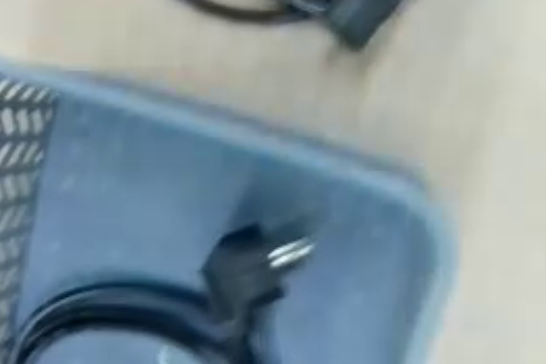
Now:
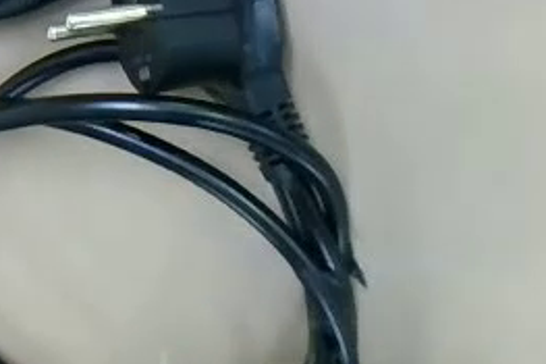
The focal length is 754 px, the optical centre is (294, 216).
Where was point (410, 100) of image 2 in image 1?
out of view
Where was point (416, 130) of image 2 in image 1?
out of view
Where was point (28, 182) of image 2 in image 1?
out of view
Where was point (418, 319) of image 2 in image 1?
out of view
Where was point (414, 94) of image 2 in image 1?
out of view
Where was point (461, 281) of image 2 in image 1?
out of view
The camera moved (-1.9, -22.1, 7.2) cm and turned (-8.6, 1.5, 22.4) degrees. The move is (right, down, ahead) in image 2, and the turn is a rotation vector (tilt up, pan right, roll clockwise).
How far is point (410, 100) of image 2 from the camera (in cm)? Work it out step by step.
Match in image 1: out of view, so can't triangulate
Depth ≈ 20.0 cm
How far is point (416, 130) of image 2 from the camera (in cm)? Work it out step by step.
Match in image 1: out of view, so can't triangulate
Depth ≈ 20.3 cm
